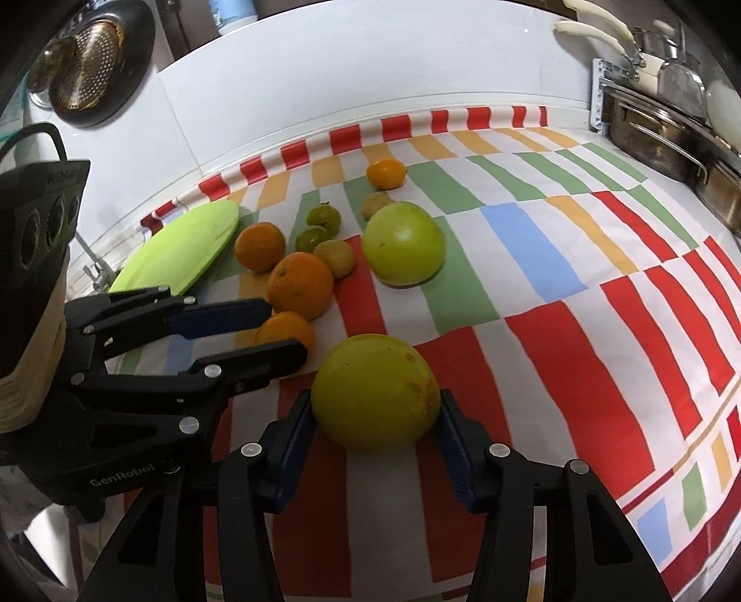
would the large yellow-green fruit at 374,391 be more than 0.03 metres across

yes

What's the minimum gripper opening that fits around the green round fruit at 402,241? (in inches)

1.8 inches

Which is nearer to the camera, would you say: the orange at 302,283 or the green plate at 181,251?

Going with the orange.

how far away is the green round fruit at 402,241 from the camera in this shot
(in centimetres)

It's about 14.8 centimetres away.

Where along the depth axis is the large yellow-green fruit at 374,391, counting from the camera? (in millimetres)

The camera is 89 millimetres from the large yellow-green fruit at 374,391.

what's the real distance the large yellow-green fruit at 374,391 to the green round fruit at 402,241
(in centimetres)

Looks like 8.8 centimetres.

